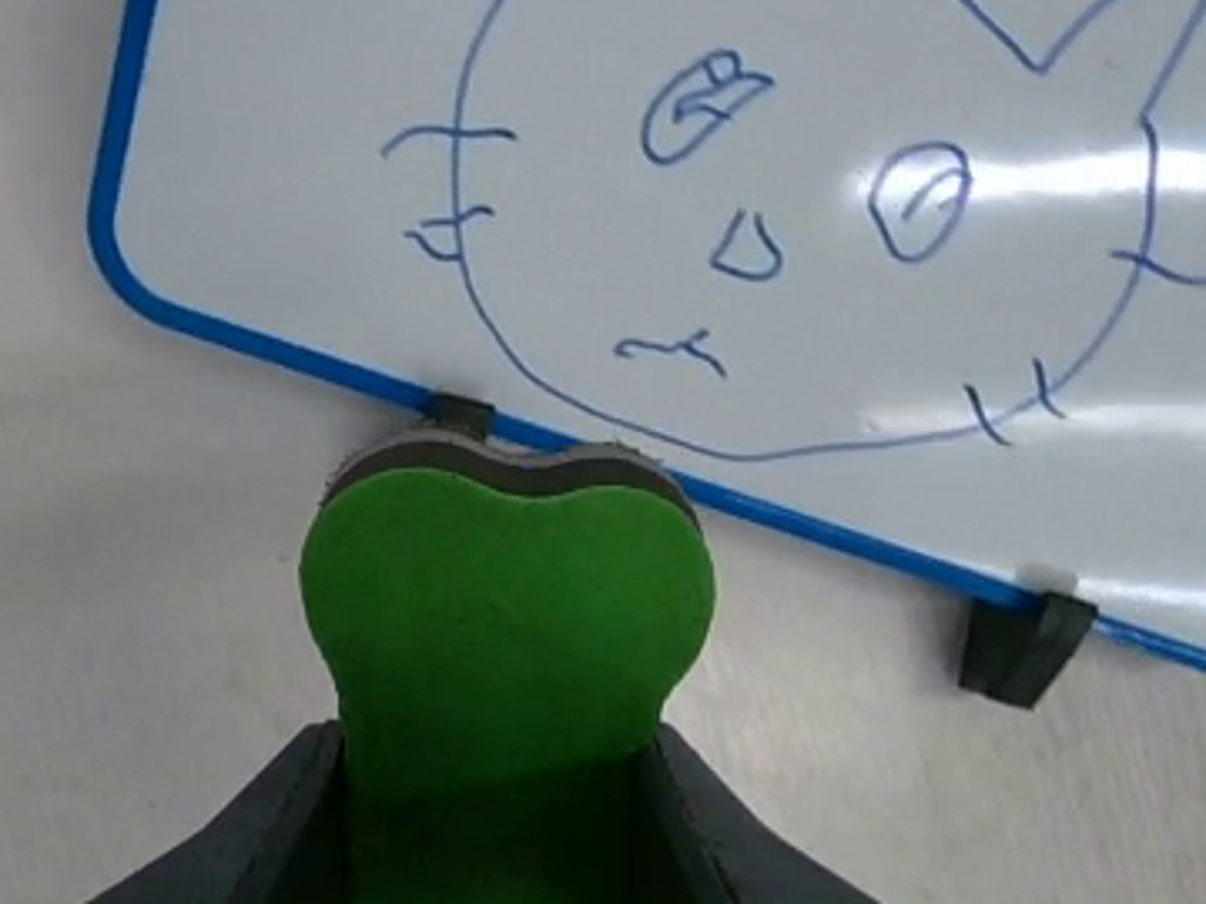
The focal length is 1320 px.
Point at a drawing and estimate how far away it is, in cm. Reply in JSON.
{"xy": [738, 118], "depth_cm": 25.3}
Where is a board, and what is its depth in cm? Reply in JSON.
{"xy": [1026, 175], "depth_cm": 25.7}
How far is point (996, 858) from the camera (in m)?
0.334
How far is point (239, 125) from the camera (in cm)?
25.5
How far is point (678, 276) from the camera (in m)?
0.271
